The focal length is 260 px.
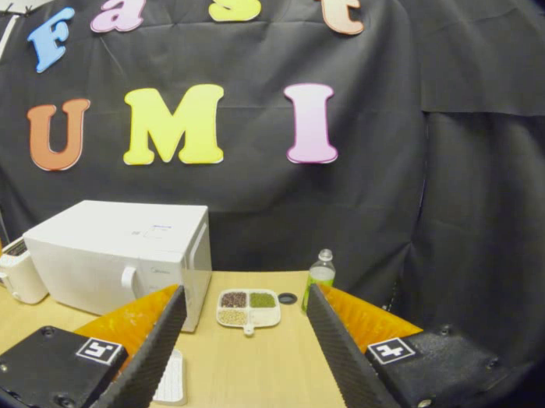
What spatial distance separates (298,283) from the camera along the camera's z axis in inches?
29.25

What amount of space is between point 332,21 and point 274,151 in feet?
1.980

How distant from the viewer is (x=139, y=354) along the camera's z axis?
0.069 metres

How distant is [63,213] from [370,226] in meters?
1.020

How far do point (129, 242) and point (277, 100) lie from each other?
2.129 ft

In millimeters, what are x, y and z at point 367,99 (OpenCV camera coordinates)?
(337, -394, 736)

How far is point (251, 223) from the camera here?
0.852 metres

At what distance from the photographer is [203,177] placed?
0.809m

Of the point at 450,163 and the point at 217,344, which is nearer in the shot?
the point at 217,344

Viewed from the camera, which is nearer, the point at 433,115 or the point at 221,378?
the point at 221,378

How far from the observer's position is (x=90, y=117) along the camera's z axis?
25.85 inches

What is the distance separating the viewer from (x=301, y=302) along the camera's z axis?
2.114ft

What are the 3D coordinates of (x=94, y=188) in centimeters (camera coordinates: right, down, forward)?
(-64.6, -6.0, 74.1)

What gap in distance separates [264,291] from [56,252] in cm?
56.4

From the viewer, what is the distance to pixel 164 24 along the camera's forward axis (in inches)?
24.02

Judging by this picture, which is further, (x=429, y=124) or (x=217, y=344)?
(x=429, y=124)

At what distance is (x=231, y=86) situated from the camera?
2.413ft

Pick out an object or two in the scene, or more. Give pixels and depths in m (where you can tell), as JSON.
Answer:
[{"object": "microwave", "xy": [119, 256], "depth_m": 0.397}, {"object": "table", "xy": [252, 404]}, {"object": "green bottle", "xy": [319, 276], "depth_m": 0.539}, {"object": "small black ring", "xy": [287, 297]}]
